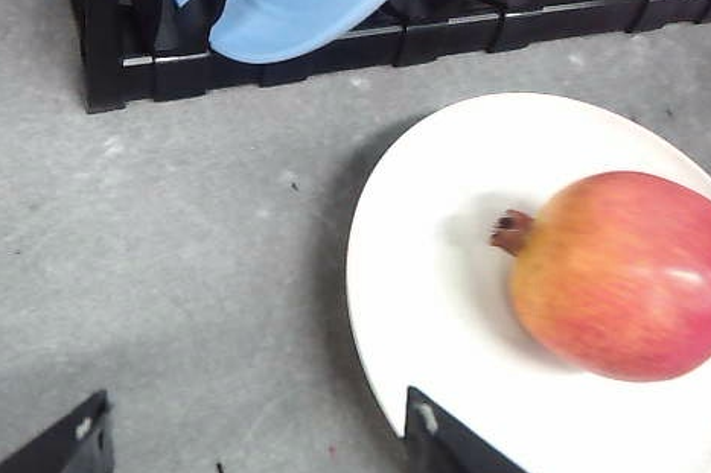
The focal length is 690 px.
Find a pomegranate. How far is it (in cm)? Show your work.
Position in the image: (620, 268)
Opposite edges: (608, 172), (608, 374)
Apparent size = 374 - 172 = 202 px
Physical size: about 7.3 cm
Depth = focal length * physical size / apparent size = 690 * 7.3 / 202 = 24.9 cm
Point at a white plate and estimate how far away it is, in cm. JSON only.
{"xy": [632, 452], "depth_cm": 28.3}
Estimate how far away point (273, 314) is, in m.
0.281
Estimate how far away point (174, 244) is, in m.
0.285
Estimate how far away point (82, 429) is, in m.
0.108
